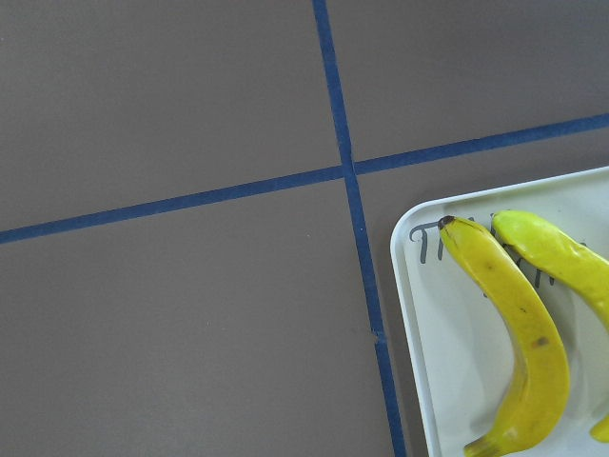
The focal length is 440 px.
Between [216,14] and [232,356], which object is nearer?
[216,14]

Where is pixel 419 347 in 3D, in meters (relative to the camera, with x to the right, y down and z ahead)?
(0.090, 0.091, 0.349)

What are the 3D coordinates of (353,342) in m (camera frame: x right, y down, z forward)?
(0.039, 0.089, 0.355)

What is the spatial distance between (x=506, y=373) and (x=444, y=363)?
0.162ft

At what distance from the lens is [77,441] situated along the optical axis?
38.3cm

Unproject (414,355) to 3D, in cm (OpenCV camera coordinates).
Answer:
(8.5, 9.7, 34.5)

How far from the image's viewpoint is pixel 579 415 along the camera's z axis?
0.351 meters

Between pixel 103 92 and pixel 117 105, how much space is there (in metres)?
0.015

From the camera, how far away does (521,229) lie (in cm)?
31.0

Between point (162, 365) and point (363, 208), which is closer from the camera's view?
point (363, 208)

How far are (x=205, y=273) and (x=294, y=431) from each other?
151mm

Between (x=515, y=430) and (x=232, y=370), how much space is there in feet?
0.717

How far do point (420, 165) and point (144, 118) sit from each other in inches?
8.52

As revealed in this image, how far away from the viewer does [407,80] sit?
1.080ft

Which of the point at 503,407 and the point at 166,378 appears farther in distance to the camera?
the point at 166,378

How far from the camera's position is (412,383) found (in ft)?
1.169

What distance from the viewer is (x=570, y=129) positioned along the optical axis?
32.5cm

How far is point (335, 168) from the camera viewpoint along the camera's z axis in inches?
13.40

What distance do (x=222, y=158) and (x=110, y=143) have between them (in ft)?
0.295

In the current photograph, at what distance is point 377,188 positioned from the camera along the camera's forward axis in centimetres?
34.0

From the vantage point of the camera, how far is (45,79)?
347 millimetres
